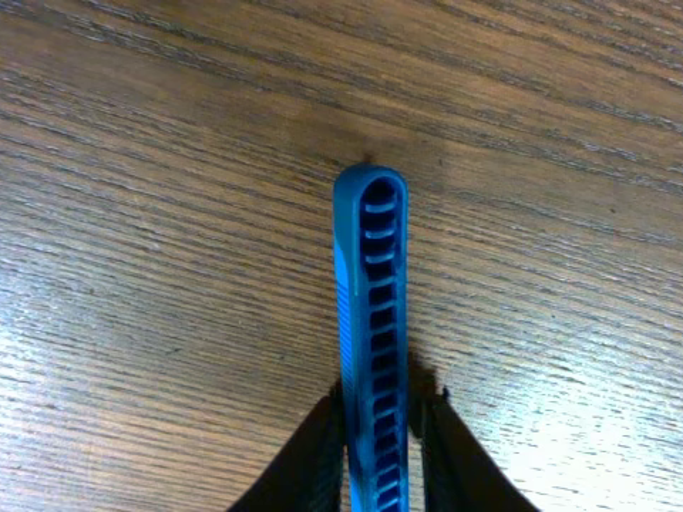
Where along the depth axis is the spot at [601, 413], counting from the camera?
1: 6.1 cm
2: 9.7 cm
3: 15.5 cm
2: 9.7 cm
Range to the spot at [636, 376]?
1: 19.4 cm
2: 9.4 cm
2: 9.4 cm
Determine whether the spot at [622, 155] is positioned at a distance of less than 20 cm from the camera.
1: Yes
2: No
1: Yes
